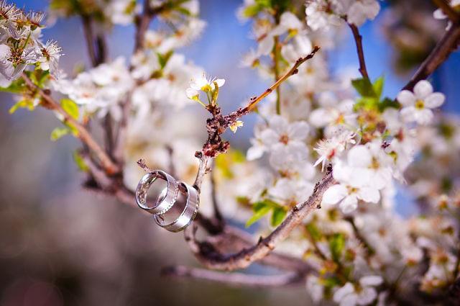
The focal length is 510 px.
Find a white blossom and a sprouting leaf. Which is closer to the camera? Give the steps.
White blossom: pixel (420, 103), depth ~ 23.3 cm
Sprouting leaf: pixel (264, 210), depth ~ 27.4 cm
Comparison: 23.3 < 27.4
Answer: white blossom
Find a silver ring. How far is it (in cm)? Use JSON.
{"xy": [185, 213], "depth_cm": 21.6}
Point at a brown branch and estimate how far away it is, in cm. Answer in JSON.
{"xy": [262, 243], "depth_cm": 24.5}
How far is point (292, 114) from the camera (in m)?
0.323
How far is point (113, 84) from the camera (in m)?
0.325
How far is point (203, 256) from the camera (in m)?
0.271
